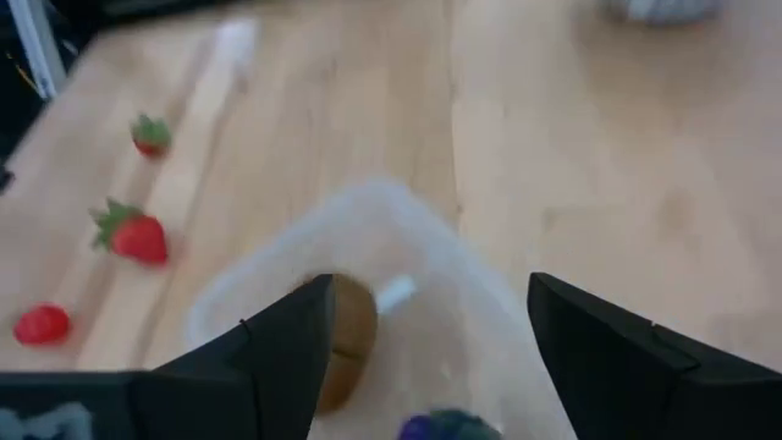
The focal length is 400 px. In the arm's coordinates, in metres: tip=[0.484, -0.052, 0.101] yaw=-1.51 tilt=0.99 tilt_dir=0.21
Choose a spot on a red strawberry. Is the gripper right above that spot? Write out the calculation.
Red strawberry: pixel (42, 328)
Going straight down, the gripper lands at: (462, 379)
Gap right in the picture ~ -0.251 m
Gap up in the picture ~ 0.038 m
Picture right, in the arm's axes = (cos(yaw), sin(yaw)) = (cos(-1.51), sin(-1.51)) = (0.061, -0.998)
Picture up, in the arm's axes = (-sin(yaw), cos(yaw)) = (0.998, 0.061)
Move = gap right * picture right + gap up * picture up = -0.251 * (0.061, -0.998) + 0.038 * (0.998, 0.061) = (0.023, 0.253) m
Target = tip + move = (0.484, -0.052) + (0.023, 0.253) = (0.507, 0.201) m
Distance to move = sqrt(0.023**2 + 0.253**2) = 0.254 m
Lined up (within 0.02 m)? 0.254 >= 0.02, so no
